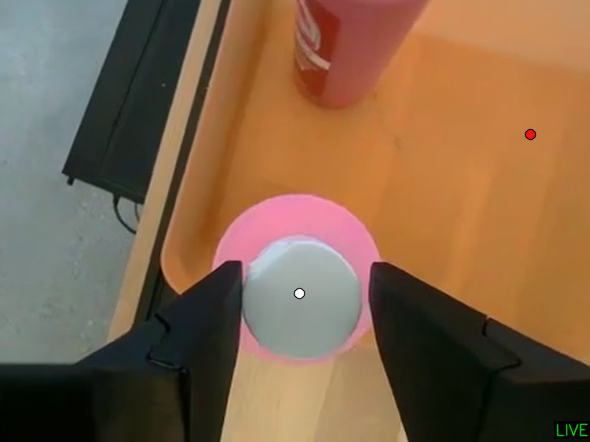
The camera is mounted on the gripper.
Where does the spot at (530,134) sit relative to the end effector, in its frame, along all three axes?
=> It needs 5.7 in right, 0.3 in up and 6.1 in forward.
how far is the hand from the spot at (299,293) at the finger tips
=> The spot at (299,293) is 0.6 in away.
